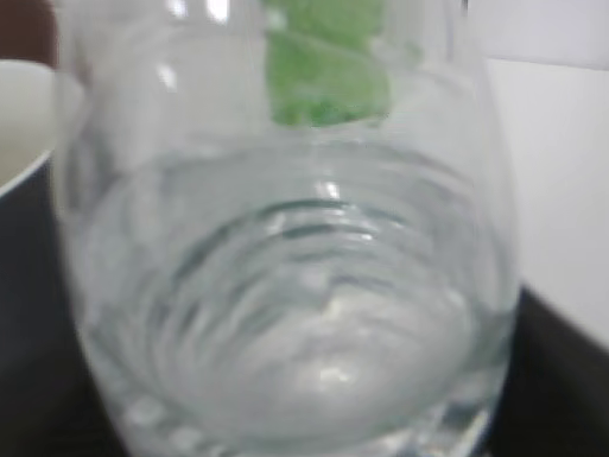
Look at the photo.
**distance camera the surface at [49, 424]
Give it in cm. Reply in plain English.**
It's roughly 7.0 centimeters from the lens.

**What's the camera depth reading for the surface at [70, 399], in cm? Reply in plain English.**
The camera is 7.6 centimeters from the surface at [70, 399].

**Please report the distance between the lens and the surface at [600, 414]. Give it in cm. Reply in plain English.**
6.9 centimeters, roughly.

